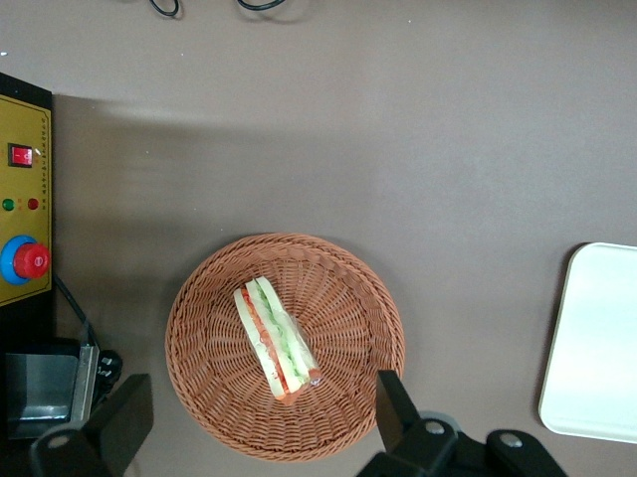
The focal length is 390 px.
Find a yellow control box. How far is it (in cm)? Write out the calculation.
Location: (25, 260)
Edge pixels: (26, 102), (26, 297)
Size in the image = 297 - 102 = 195 px
Actual size ≈ 23.2 cm
Depth = focal length * actual size / size in the image = 390 * 23.2 / 195 = 46.4 cm
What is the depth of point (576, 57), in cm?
47.2
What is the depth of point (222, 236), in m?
0.510
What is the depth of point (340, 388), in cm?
52.0
